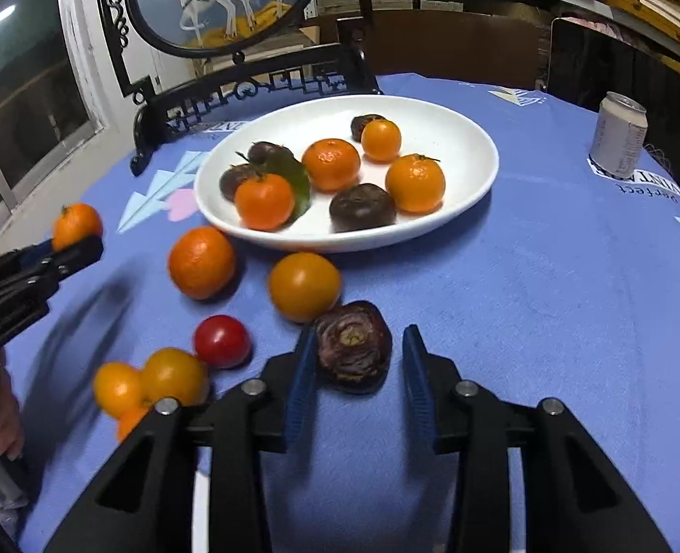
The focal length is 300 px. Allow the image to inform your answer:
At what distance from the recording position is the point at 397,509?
9.5cm

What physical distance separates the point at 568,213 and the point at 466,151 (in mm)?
106

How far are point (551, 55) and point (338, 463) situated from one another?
1.07 metres

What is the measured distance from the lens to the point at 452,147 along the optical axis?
0.793 feet

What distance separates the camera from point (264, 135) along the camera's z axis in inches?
11.37

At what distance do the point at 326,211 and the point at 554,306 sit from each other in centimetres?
16.5

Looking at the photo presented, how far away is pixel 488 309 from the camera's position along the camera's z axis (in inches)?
5.87

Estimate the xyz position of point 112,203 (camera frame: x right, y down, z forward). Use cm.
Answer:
(-31.6, -9.2, 30.8)

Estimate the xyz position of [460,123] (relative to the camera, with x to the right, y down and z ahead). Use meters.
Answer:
(0.115, -0.146, 0.240)

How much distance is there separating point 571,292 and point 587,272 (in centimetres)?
2.7

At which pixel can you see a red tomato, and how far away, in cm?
[222, 341], 13.5 cm

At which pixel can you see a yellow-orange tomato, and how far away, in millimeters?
(305,286), 138 millimeters

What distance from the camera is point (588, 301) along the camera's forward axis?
0.444 ft

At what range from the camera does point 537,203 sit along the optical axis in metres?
0.20

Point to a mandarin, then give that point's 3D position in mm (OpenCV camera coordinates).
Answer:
[202, 262], at (-78, -7, 154)

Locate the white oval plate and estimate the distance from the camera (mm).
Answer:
[459,127], 241 mm

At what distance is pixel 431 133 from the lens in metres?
0.26

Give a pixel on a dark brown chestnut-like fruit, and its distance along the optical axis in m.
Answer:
(353,353), 0.119 m

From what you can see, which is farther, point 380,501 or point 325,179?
point 325,179

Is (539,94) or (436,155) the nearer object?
(436,155)

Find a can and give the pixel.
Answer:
[618, 134]

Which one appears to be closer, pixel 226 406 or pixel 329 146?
pixel 226 406

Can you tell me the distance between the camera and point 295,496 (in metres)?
0.10
